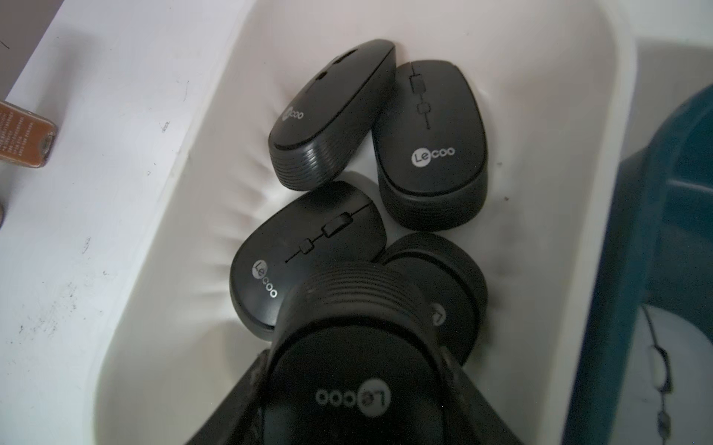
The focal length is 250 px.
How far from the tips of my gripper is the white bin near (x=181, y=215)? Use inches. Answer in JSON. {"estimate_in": 3.8}
